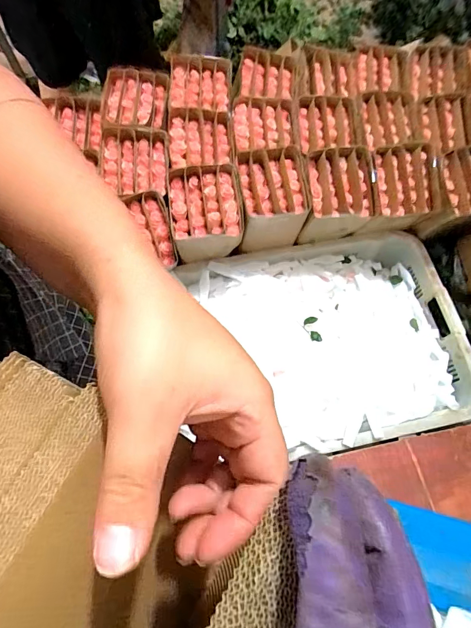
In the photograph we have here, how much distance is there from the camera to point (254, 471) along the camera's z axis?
148 millimetres

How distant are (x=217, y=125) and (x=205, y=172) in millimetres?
155

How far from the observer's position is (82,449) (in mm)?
147

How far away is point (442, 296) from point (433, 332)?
93 millimetres

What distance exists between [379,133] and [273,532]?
99.6 cm

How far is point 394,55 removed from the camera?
961 mm

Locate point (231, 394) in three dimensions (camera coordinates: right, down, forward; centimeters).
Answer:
(-0.2, 3.1, 14.5)

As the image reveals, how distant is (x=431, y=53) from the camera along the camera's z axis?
3.206ft

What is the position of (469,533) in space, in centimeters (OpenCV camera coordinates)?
(17.6, 16.5, 28.4)

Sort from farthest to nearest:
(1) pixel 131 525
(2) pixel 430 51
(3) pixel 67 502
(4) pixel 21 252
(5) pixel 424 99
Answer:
(2) pixel 430 51 > (5) pixel 424 99 > (4) pixel 21 252 > (3) pixel 67 502 > (1) pixel 131 525

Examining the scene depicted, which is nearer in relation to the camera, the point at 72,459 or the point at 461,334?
the point at 72,459

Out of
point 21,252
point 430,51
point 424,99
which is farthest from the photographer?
point 430,51

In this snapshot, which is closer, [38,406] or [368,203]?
[38,406]

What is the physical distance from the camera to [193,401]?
0.141 metres

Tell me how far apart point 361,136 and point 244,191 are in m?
0.343

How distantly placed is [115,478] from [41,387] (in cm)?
5.6

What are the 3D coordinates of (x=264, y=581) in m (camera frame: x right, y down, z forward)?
(0.009, 0.083, 0.117)

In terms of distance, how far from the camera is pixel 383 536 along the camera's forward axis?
115 millimetres

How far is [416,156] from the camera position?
841 mm

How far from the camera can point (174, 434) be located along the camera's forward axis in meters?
0.134

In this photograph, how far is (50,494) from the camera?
0.141m

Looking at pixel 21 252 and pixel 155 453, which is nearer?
pixel 155 453

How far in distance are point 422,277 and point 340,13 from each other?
1571 mm
